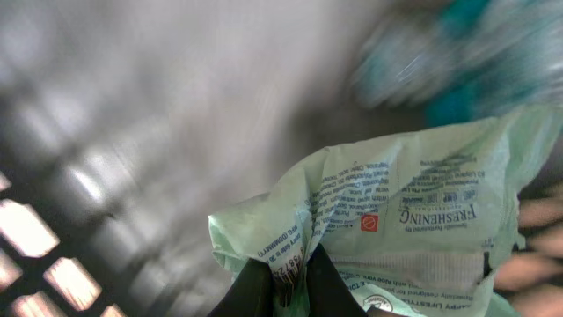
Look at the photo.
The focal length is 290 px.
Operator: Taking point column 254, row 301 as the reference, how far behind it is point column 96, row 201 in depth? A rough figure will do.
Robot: 0.11 meters.
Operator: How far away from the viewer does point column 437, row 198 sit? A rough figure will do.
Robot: 0.10 meters.
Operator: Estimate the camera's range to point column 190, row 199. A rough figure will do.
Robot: 0.17 meters.
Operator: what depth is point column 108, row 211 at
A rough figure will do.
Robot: 0.17 meters.
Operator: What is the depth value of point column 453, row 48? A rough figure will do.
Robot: 0.16 meters.
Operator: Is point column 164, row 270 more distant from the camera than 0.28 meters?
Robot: No.
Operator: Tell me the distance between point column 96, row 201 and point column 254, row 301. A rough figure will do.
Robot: 0.15 meters.
